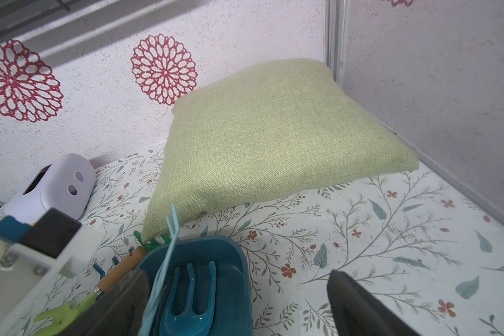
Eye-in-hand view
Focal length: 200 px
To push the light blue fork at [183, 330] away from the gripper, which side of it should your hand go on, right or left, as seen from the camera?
right

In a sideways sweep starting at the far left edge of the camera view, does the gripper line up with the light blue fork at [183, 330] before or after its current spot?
before

